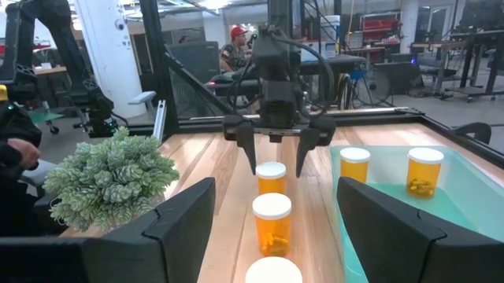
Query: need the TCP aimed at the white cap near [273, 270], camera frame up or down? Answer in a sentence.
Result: The gripper, to aim squarely at the white cap near [273, 270], must move in the image down.
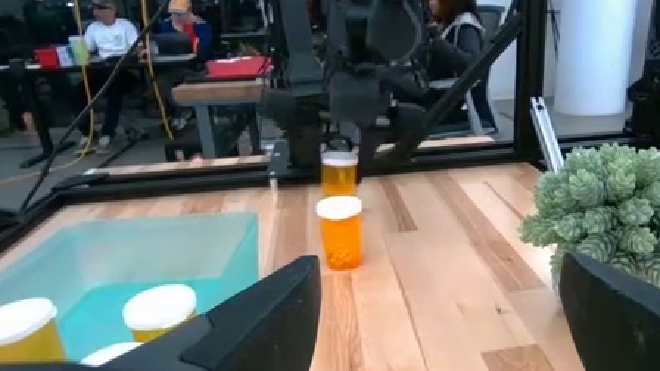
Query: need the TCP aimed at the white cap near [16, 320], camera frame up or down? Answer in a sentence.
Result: The gripper, to aim squarely at the white cap near [16, 320], must move in the image down.
